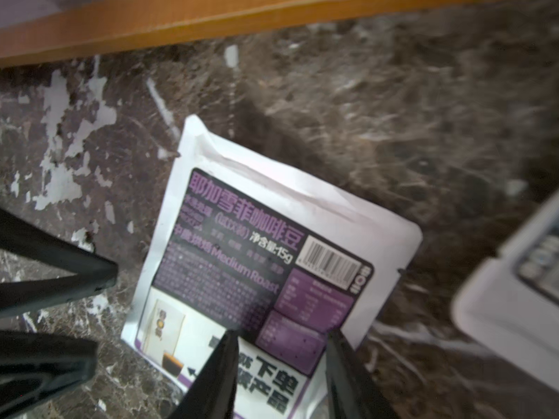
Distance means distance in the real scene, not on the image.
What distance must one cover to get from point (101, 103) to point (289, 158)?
0.140 m

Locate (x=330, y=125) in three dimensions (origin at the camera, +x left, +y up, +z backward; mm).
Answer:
(-21, 32, -96)

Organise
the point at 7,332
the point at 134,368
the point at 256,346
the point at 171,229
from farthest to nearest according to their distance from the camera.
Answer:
1. the point at 134,368
2. the point at 171,229
3. the point at 256,346
4. the point at 7,332

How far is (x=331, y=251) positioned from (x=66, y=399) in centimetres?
24.4

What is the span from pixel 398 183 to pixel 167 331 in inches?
5.55

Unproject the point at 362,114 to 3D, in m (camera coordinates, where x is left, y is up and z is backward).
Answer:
(-0.032, 0.035, -0.091)

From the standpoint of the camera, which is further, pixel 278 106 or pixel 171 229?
pixel 171 229

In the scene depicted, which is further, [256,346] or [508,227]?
[256,346]

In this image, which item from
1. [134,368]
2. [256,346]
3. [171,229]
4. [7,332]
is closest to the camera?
[7,332]

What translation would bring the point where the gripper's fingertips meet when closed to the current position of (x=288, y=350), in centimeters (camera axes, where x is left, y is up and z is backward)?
(-0.3, -0.6, -0.7)

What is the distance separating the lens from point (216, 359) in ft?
0.251

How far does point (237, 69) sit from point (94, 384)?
8.70 inches

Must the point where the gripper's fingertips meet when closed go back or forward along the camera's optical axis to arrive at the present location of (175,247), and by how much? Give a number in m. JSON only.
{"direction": "forward", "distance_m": 0.035}

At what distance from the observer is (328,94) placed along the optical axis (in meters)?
0.096

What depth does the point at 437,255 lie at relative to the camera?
0.083m

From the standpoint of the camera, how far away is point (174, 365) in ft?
0.442

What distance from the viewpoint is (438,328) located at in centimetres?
8.3

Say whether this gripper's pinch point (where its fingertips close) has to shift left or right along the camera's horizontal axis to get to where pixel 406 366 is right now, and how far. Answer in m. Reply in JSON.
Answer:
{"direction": "right", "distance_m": 0.047}

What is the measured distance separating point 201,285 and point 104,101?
0.433ft

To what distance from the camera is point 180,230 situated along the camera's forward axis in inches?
5.03

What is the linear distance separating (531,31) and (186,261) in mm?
158

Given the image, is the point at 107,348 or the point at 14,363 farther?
the point at 107,348

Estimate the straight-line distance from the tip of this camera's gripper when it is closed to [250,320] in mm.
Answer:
20

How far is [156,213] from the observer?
0.139 m

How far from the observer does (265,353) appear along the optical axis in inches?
4.17

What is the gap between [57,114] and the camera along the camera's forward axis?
0.584 feet

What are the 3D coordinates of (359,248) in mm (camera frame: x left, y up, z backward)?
(-31, -14, -91)
